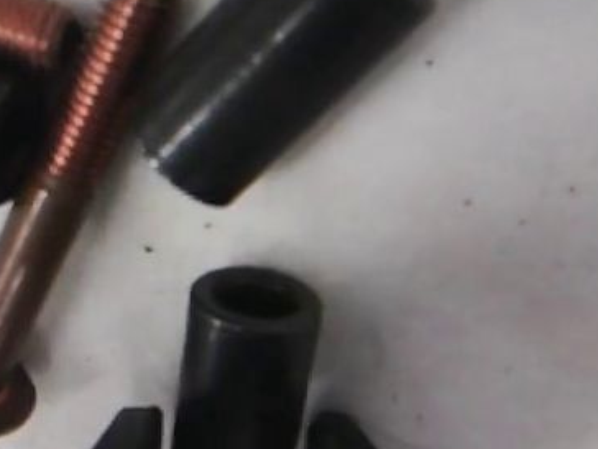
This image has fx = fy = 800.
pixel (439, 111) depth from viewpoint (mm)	103
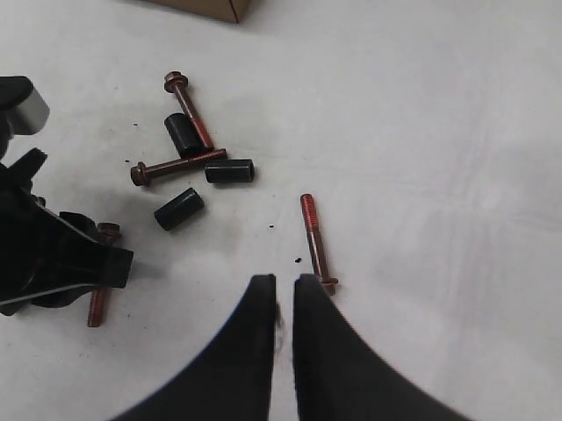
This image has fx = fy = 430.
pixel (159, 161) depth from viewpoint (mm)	353
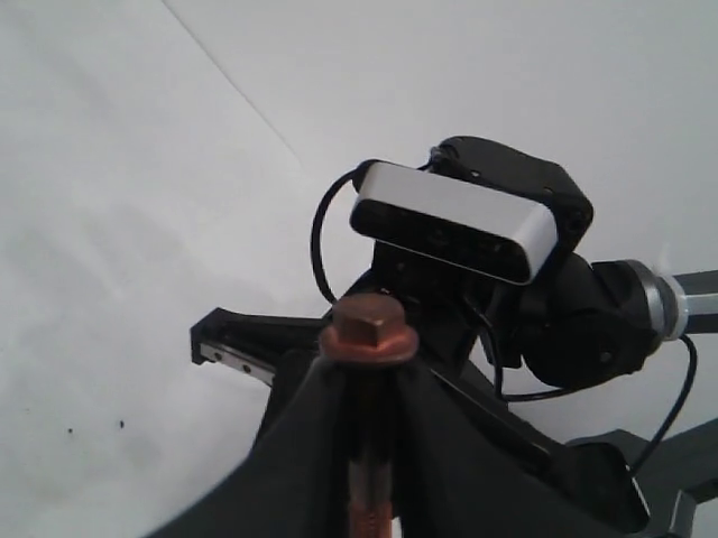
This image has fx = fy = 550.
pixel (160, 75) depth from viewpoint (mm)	628
